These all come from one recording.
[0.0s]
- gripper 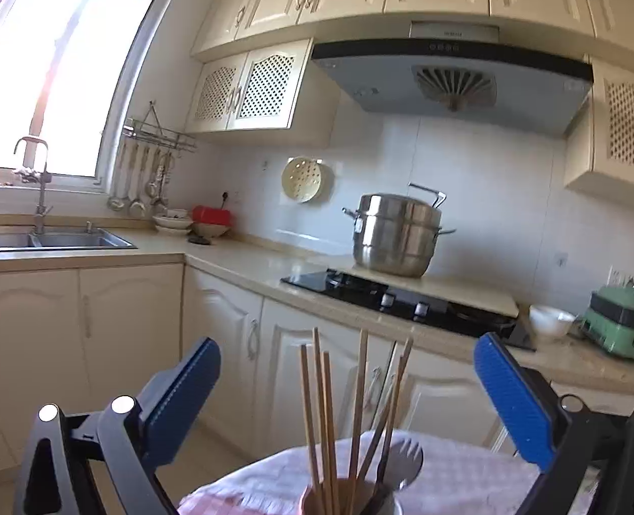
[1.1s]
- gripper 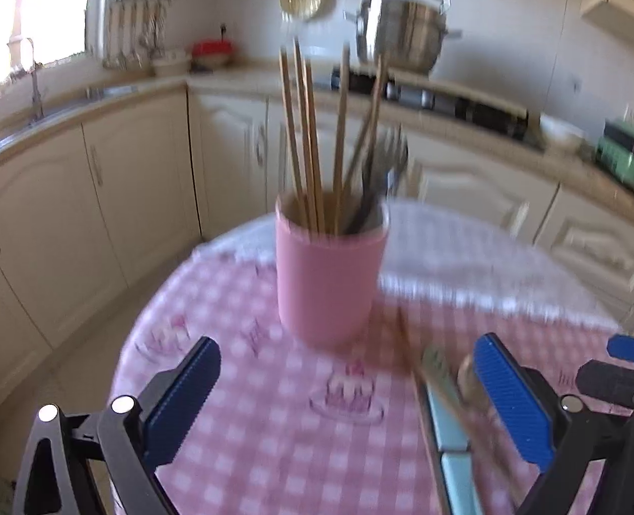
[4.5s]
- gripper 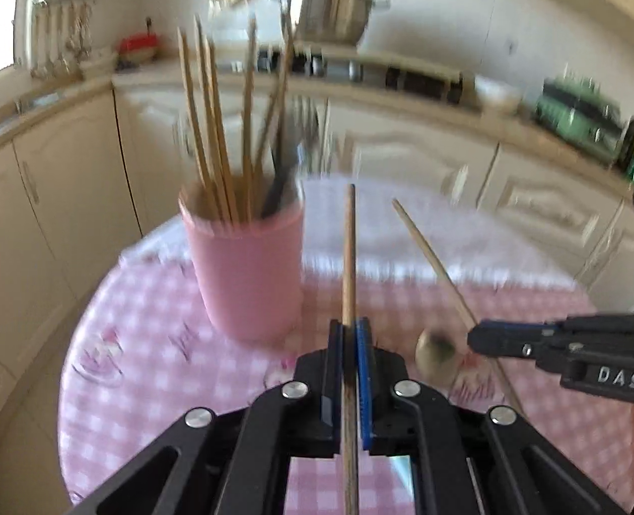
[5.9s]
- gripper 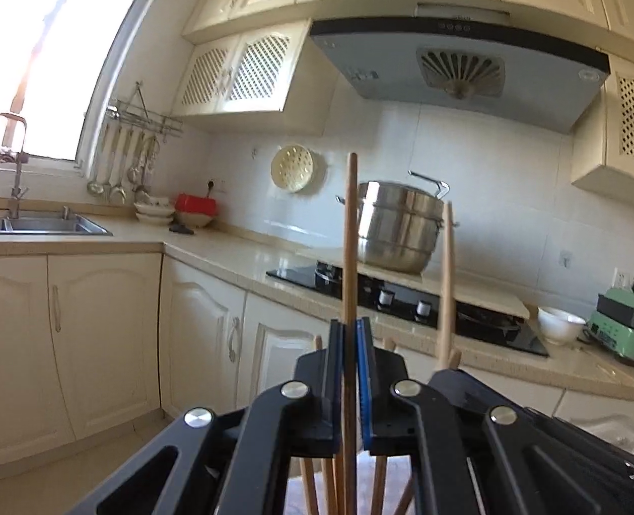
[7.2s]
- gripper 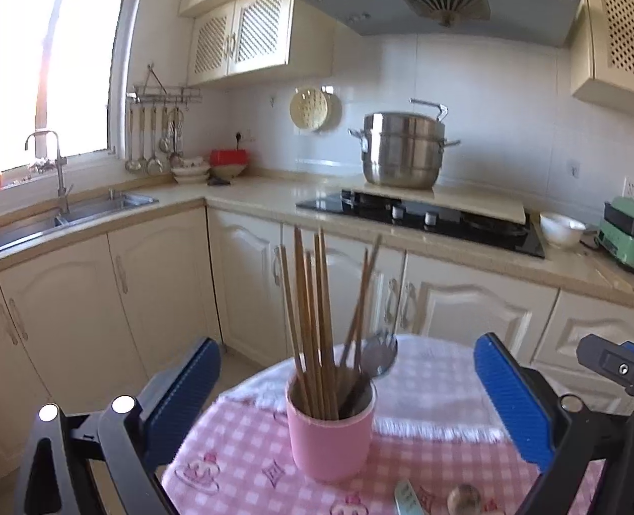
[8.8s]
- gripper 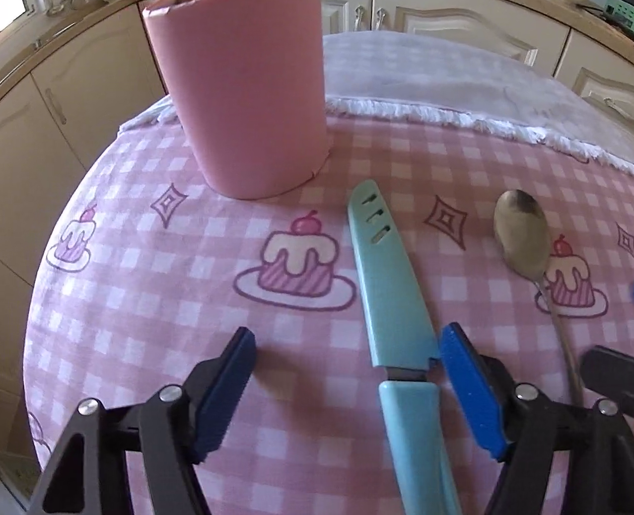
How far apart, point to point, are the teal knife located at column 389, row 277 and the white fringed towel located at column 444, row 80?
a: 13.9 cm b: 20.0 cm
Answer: b
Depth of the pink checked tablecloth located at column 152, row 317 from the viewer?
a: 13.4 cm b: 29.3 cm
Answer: a
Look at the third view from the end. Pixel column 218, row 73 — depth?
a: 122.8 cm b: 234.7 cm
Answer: a
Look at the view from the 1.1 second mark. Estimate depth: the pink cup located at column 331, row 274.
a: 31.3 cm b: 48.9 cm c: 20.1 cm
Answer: c
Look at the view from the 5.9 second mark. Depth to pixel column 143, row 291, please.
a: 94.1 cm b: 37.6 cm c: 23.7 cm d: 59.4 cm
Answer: a
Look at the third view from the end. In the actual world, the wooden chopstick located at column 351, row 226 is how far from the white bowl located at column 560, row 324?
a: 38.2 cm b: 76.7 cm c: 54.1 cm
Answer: b
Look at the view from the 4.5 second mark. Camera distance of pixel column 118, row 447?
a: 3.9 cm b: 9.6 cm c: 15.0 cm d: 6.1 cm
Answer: c
